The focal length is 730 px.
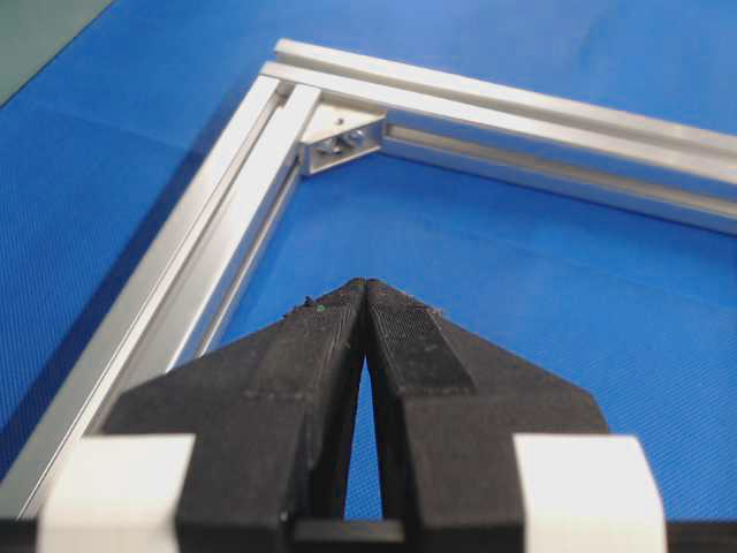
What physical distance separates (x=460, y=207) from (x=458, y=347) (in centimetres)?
21.8

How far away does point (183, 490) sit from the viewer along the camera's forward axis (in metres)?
0.064

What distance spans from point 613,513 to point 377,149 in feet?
0.900

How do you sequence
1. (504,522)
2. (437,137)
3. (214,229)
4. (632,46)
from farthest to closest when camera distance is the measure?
(632,46), (437,137), (214,229), (504,522)

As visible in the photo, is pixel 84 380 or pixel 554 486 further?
pixel 84 380

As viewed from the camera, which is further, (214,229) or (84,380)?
(214,229)

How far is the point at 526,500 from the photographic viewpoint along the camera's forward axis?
0.206ft

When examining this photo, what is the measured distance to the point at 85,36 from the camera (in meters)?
0.374

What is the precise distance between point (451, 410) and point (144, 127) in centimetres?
28.9

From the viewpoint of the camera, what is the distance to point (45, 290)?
272 millimetres

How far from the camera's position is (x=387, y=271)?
28.7cm

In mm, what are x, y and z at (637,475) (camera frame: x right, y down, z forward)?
(25, 18, 65)

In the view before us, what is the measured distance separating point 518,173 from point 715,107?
125 millimetres

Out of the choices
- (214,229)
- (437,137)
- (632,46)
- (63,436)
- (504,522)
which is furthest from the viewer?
(632,46)

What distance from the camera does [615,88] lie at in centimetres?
36.8

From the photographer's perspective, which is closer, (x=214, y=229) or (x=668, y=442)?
(x=668, y=442)

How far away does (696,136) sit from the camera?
0.306 metres

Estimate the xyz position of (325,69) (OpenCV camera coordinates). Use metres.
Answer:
(-0.013, -0.091, 0.329)

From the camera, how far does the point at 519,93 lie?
319 millimetres

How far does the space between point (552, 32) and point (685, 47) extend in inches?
2.85

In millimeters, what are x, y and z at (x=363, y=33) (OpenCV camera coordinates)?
(4, -125, 386)

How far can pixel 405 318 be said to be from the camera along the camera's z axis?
116 millimetres

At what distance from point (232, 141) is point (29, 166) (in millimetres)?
94
